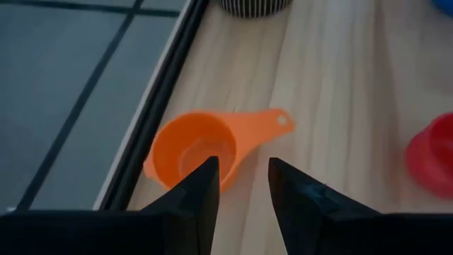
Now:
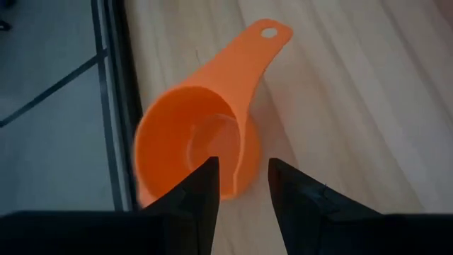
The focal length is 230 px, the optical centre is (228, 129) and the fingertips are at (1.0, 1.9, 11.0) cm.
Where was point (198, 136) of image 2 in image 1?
[198, 147]
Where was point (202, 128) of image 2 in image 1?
[203, 143]
